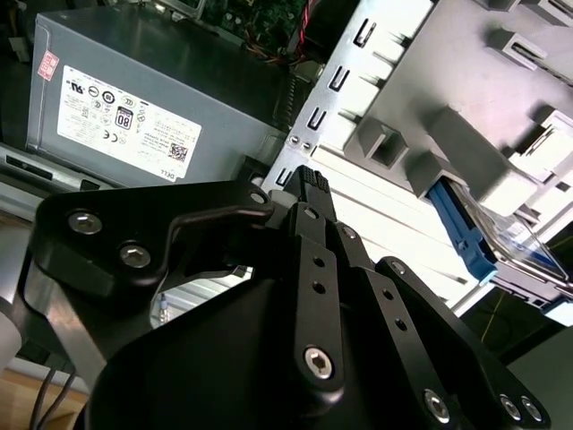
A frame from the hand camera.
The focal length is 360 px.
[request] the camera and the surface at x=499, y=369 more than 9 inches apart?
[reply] nope
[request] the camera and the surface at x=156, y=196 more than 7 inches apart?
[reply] nope
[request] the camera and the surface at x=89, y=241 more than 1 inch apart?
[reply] yep
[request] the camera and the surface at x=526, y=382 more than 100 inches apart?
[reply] nope
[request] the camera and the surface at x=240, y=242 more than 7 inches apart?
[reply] nope
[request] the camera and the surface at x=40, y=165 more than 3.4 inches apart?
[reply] yep
